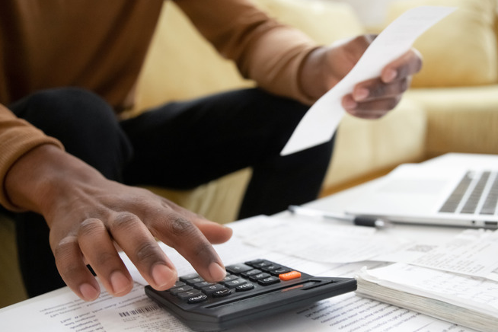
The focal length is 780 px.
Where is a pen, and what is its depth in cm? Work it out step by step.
Location: (340, 217)
Edge pixels: (288, 208), (390, 225)
Apparent size = √((390 - 288)² + (225 - 208)²) = 103 px
Real size ≈ 12.1 cm
Depth = focal length × real size / apparent size = 780 × 12.1 / 103 = 91.6 cm
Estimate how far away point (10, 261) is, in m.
1.09
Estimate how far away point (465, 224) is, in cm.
87.7
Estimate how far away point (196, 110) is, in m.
1.17
